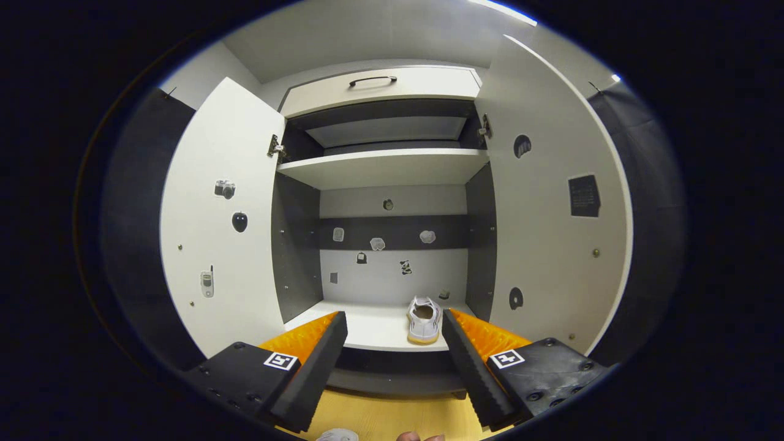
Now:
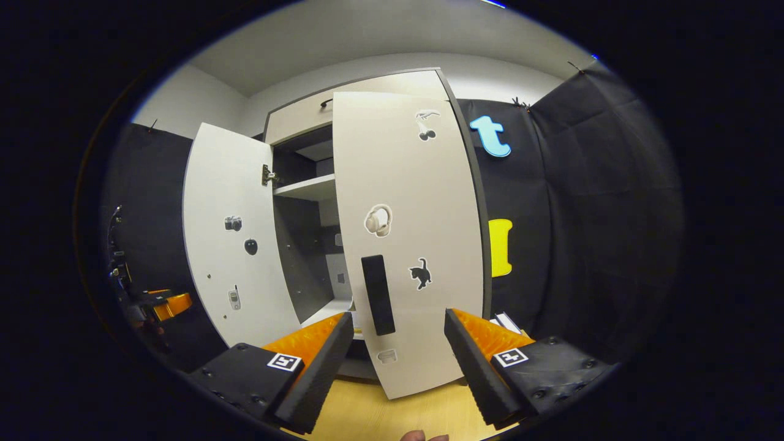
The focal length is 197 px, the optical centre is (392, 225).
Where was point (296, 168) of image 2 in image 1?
[303, 149]
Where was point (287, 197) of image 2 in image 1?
[289, 177]
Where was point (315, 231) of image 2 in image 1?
[312, 222]
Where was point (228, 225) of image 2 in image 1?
[218, 190]
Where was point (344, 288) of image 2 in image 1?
[336, 289]
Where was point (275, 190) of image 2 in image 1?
[280, 164]
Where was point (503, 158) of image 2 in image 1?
hidden
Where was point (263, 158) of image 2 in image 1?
[275, 127]
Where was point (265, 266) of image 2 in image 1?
[252, 248]
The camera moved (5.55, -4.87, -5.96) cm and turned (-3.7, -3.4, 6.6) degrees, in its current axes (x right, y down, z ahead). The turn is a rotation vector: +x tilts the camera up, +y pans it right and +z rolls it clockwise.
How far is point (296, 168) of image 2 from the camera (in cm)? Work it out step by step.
Match in image 1: (303, 149)
Lens distortion: too large to triangulate
Estimated depth ≈ 56.4 cm
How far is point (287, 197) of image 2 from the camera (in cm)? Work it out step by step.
Match in image 1: (289, 177)
Lens distortion: too large to triangulate
Estimated depth ≈ 52.8 cm
